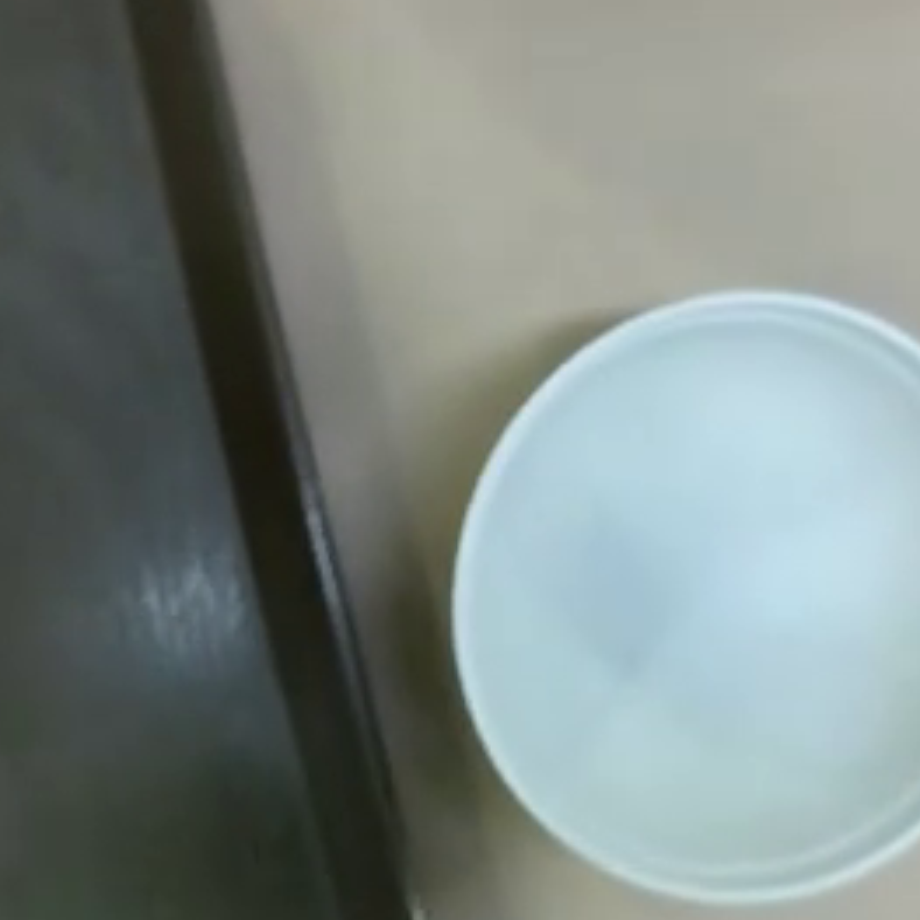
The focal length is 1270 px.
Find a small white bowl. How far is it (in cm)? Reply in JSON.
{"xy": [750, 575], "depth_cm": 26.7}
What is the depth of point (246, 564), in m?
0.262
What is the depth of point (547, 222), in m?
0.263
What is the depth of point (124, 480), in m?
0.260
